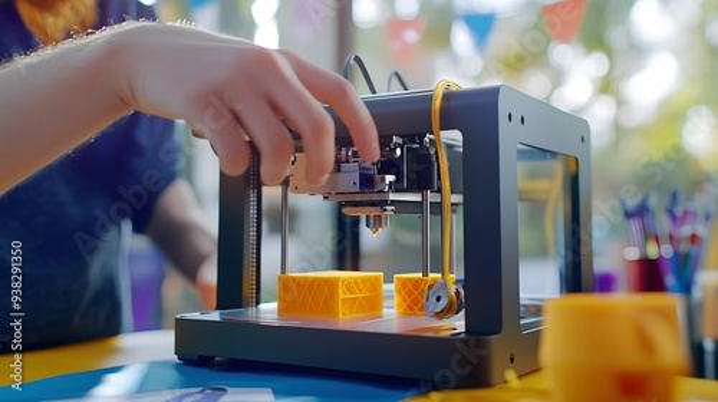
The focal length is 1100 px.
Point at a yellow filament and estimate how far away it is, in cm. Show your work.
Position in the image: (445, 188)
Edges: (440, 82), (448, 315)
Apparent size = sqrt((448 - 440)**2 + (315 - 82)**2) = 233 px
Real size ~ 13.2 cm
Depth = focal length * real size / apparent size = 1100 * 13.2 / 233 = 62.3 cm
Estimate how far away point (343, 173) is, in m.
0.662
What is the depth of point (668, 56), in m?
0.963
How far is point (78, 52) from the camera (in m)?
0.564
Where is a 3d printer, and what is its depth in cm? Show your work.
Position in the image: (408, 183)
Edges: (175, 352), (589, 168)
Apparent size = sqrt((589 - 175)**2 + (352 - 168)**2) = 453 px
Real size ~ 26.5 cm
Depth = focal length * real size / apparent size = 1100 * 26.5 / 453 = 64.3 cm
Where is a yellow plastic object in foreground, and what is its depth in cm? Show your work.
Position in the image: (330, 293)
Edges: (279, 295), (382, 293)
Apparent size = sqrt((382 - 279)**2 + (295 - 293)**2) = 103 px
Real size ~ 6.5 cm
Depth = focal length * real size / apparent size = 1100 * 6.5 / 103 = 69.4 cm
